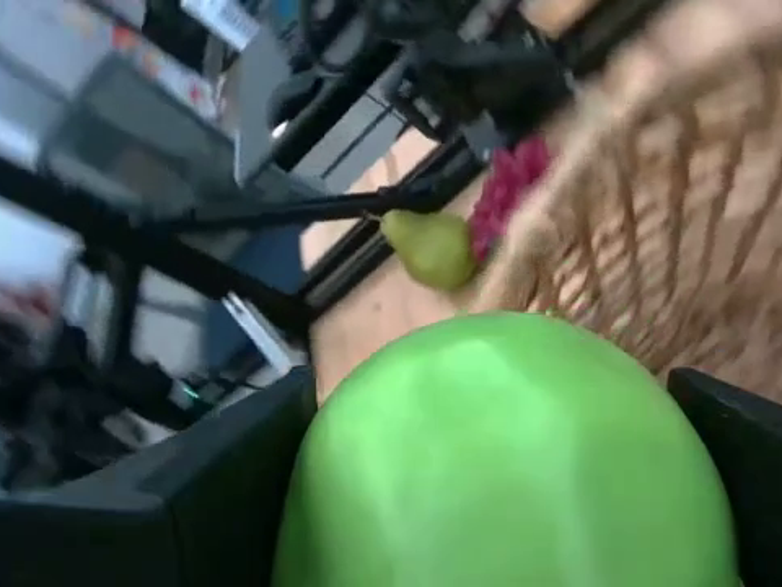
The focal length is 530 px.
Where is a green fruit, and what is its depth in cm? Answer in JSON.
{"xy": [502, 449], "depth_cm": 7.0}
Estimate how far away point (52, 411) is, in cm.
55.7
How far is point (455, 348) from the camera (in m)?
0.08
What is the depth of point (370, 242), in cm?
63.3
